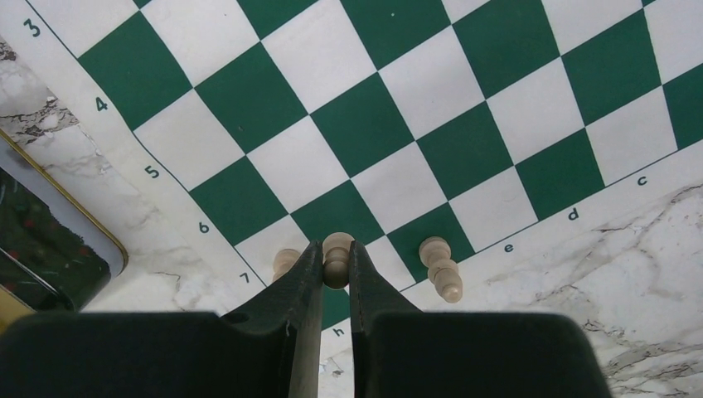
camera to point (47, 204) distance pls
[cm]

17.0

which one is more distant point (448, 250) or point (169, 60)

point (448, 250)

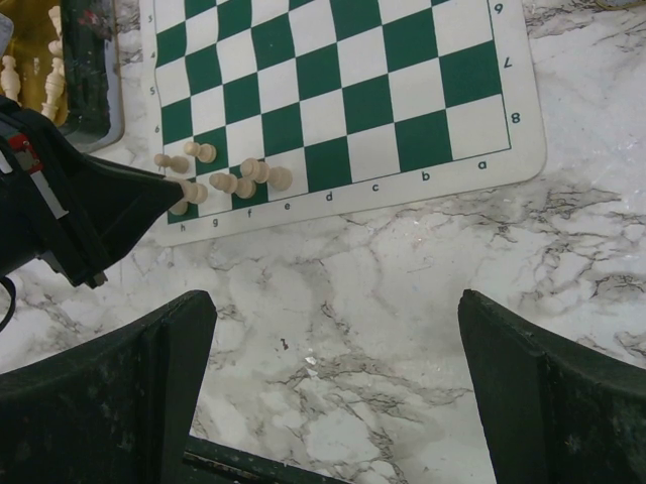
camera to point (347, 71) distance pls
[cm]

32.7

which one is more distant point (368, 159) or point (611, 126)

point (368, 159)

